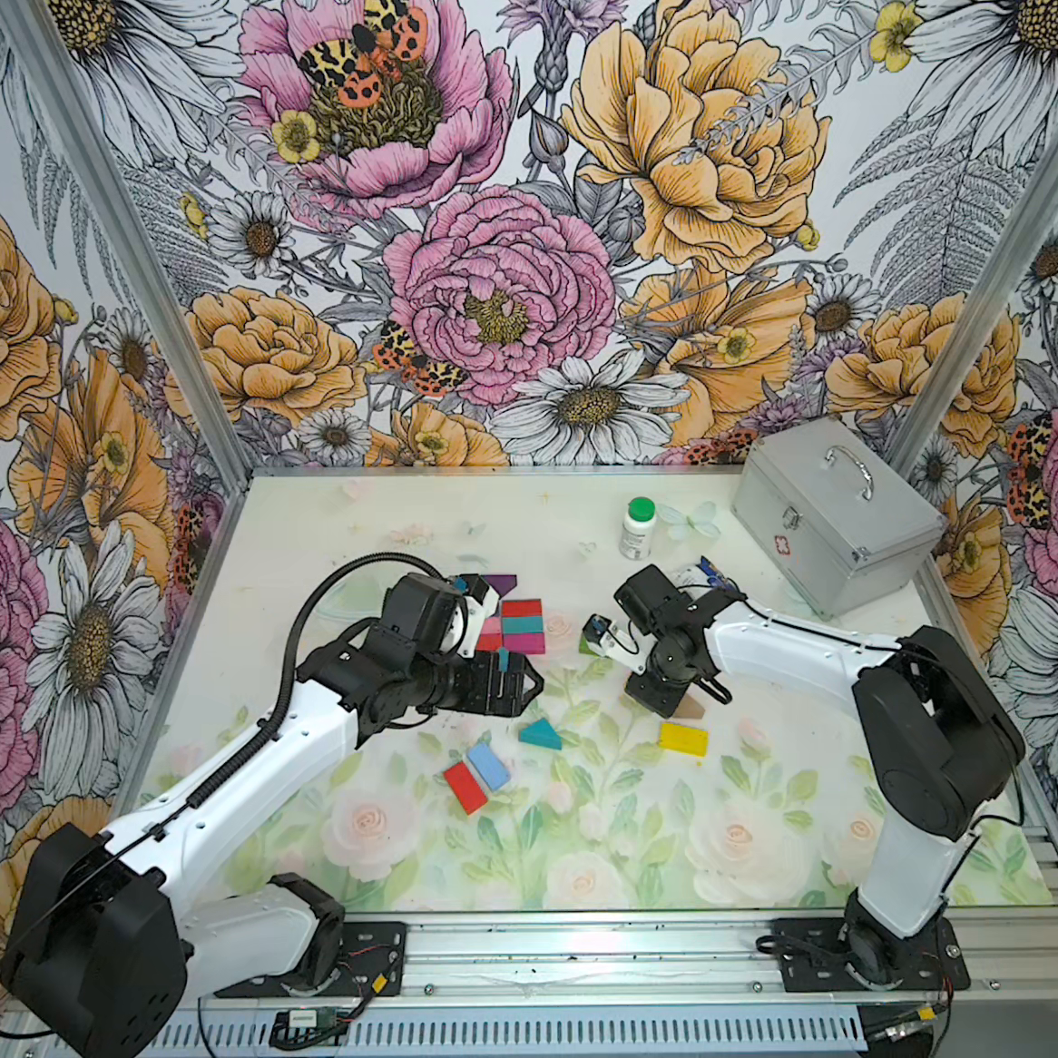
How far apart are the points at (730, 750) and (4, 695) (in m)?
0.847
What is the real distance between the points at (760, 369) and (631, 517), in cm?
33.2
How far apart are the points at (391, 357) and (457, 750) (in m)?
0.610
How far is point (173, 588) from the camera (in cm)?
107.2
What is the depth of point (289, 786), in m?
0.512
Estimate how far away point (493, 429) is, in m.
1.218
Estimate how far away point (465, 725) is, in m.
0.936
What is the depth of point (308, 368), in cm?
111.1
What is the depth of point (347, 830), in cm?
84.7
